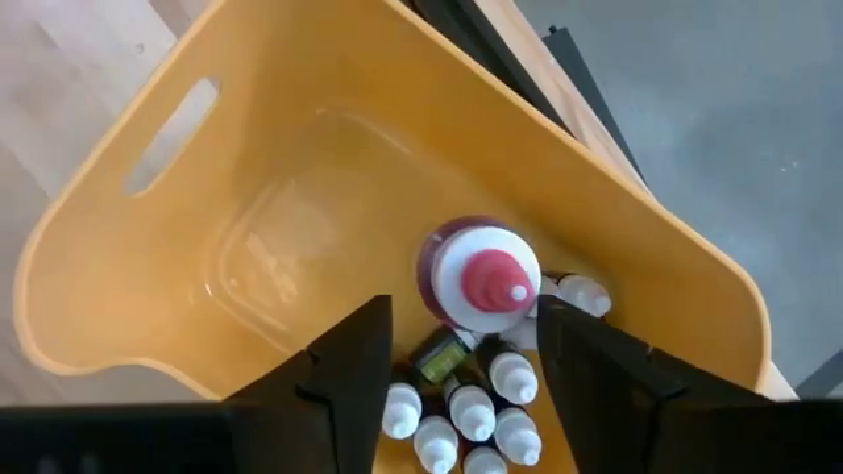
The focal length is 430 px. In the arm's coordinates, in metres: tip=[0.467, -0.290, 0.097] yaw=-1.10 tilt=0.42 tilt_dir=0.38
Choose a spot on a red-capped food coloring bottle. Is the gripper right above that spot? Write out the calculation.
Red-capped food coloring bottle: at (481, 278)
Going straight down, the gripper lands at: (469, 310)
Gap right in the picture ≈ 0.002 m
Gap up in the picture ≈ 0.008 m
Picture right, in the arm's axes = (cos(yaw), sin(yaw)) = (cos(-1.10), sin(-1.10)) = (0.454, -0.891)
Picture up, in the arm's axes = (-sin(yaw), cos(yaw)) = (0.891, 0.454)
Move = gap right × picture right + gap up × picture up = 0.002 × (0.454, -0.891) + 0.008 × (0.891, 0.454) = (0.008, 0.002) m
Target = tip + move = (0.467, -0.290) + (0.008, 0.002) = (0.475, -0.288) m
Distance to move = √(0.008² + 0.002²) = 0.008 m
Lined up (within 0.02 m)? 0.008 < 0.02, so yes
